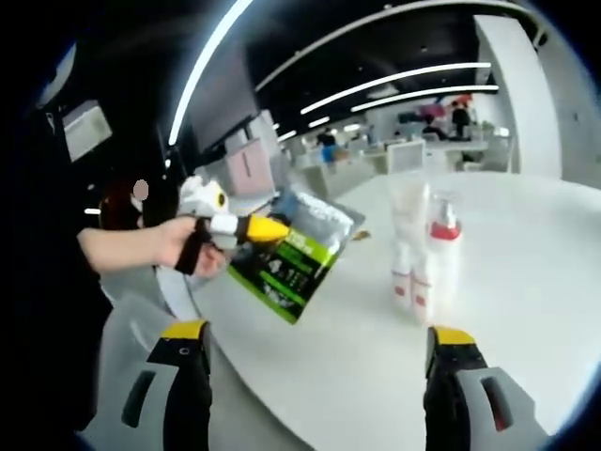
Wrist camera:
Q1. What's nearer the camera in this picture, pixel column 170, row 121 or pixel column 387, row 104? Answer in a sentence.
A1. Of pixel column 170, row 121 and pixel column 387, row 104, the camera is closer to pixel column 170, row 121.

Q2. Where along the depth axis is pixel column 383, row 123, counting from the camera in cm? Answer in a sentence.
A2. The distance between the lens and pixel column 383, row 123 is 405.8 cm.

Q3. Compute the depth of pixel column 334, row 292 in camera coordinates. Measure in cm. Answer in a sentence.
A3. In this image, the depth of pixel column 334, row 292 is roughly 35.9 cm.

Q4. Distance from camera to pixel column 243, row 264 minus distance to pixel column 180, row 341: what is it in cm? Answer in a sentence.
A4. The extra depth of pixel column 243, row 264 over pixel column 180, row 341 is 16.9 cm.

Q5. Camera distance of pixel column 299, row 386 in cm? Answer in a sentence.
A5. Pixel column 299, row 386 is at a depth of 20.3 cm.

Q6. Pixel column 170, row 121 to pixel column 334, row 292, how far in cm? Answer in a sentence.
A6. In the real scene, pixel column 170, row 121 and pixel column 334, row 292 are separated by 402.4 cm, point to point.

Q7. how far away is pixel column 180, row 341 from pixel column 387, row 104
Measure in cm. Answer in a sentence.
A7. The distance of pixel column 387, row 104 from pixel column 180, row 341 is about 519.5 cm.

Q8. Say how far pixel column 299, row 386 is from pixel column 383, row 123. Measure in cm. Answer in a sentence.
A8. Measured point to point, pixel column 299, row 386 and pixel column 383, row 123 are 511.8 cm apart.

